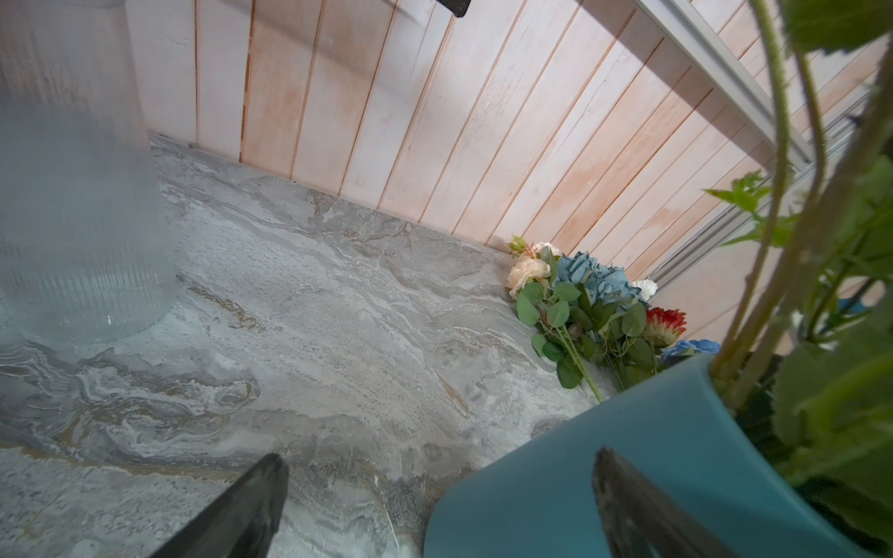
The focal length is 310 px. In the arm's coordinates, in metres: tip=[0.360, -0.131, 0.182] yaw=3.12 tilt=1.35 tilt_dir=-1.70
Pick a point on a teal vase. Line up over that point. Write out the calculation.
Teal vase: at (519, 510)
Going straight down, the gripper lands: below the image
Offset right in the image ≈ 0.077 m
Offset up in the image ≈ 0.013 m
Image right, in the arm's axes = (cos(yaw), sin(yaw)) = (cos(3.12), sin(3.12)) = (-1.000, 0.022)
Image up, in the arm's axes = (-sin(yaw), cos(yaw)) = (-0.022, -1.000)
Move = offset right * image right + offset up * image up = 0.077 * (-1.000, 0.022) + 0.013 * (-0.022, -1.000) = (-0.077, -0.011) m
Target = tip + move = (0.360, -0.131) + (-0.077, -0.011) = (0.283, -0.142) m
Length of the move = sqrt((-0.077)^2 + (-0.011)^2) = 0.078 m
Lined up already (within 0.02 m)? 0.078 >= 0.02, so no
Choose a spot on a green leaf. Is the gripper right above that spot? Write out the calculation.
Green leaf: at (559, 312)
Going straight down, the gripper lands: below the image
Offset right in the image ≈ 0.271 m
Offset up in the image ≈ 0.293 m
Image right, in the arm's axes = (cos(yaw), sin(yaw)) = (cos(3.12), sin(3.12)) = (-1.000, 0.022)
Image up, in the arm's axes = (-sin(yaw), cos(yaw)) = (-0.022, -1.000)
Move = offset right * image right + offset up * image up = 0.271 * (-1.000, 0.022) + 0.293 * (-0.022, -1.000) = (-0.277, -0.287) m
Target = tip + move = (0.360, -0.131) + (-0.277, -0.287) = (0.083, -0.418) m
Length of the move = sqrt((-0.277)^2 + (-0.287)^2) = 0.399 m
Lined up (within 0.02 m)? 0.399 >= 0.02, so no
